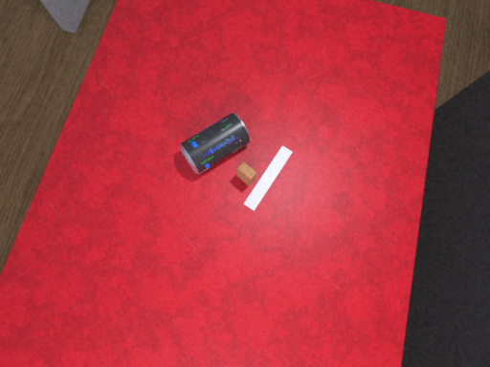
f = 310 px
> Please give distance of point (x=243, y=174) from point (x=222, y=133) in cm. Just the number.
8.2
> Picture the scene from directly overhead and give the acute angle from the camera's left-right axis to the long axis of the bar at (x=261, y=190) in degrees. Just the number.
57
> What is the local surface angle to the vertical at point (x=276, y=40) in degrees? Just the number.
90
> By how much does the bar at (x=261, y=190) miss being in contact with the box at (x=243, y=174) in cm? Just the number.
0.8
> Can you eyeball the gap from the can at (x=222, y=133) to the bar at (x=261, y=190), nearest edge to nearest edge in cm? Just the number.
5.8
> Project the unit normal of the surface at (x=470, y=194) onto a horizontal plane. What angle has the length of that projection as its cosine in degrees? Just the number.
0
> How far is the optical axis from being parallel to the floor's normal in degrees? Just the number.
13
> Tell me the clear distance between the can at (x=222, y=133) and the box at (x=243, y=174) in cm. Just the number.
3.1
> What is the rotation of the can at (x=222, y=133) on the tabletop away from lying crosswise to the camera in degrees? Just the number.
34
